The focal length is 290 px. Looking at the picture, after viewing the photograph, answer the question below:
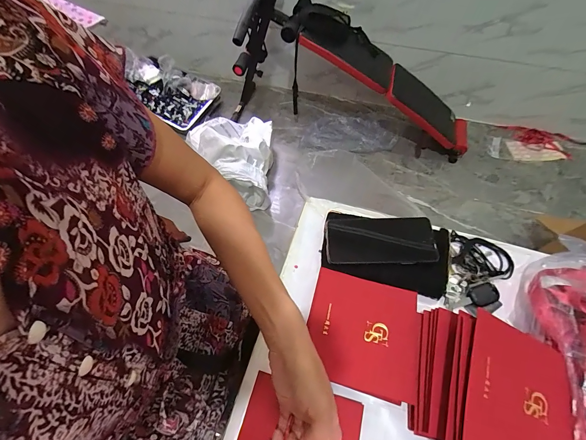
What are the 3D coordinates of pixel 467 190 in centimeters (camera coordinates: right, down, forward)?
(90.5, -15.2, 152.2)

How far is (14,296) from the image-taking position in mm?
164

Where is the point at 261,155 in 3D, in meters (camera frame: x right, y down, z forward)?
(-0.153, -0.318, 1.443)

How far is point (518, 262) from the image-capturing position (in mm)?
473

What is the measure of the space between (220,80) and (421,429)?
2148mm

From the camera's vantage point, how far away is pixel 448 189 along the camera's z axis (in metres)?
1.476

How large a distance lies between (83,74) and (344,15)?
159.9cm

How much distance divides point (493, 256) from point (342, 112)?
1475mm

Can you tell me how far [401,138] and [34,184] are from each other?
1.709 meters

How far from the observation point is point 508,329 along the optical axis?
33.6 cm

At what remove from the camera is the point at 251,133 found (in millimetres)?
1507

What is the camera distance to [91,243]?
0.673 ft

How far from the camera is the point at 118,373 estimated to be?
0.241 metres

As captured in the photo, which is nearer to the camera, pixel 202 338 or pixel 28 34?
pixel 28 34

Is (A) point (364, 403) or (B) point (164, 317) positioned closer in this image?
(B) point (164, 317)

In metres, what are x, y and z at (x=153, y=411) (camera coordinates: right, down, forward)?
(-0.169, 0.232, 0.356)

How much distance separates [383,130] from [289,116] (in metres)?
0.571

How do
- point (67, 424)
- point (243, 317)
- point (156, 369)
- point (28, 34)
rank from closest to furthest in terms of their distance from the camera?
point (28, 34), point (67, 424), point (156, 369), point (243, 317)

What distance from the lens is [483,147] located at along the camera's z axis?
5.232 ft

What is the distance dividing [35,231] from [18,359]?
0.077 m

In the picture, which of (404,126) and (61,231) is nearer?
(61,231)

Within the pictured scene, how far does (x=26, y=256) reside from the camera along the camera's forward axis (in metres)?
0.170

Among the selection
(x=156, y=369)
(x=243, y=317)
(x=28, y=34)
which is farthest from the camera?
(x=243, y=317)
